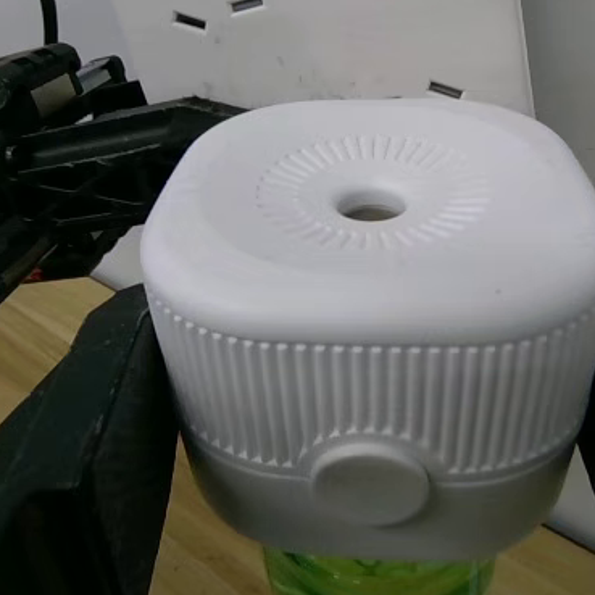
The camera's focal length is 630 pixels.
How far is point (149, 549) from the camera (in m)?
0.07
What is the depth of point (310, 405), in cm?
6.5
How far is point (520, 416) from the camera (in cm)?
6.7
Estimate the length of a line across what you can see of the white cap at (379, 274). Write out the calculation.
Physical size ≈ 6.5 cm
Edge pixels: (379, 102), (379, 557)
Size in pixels = 557 - 102 = 455 px
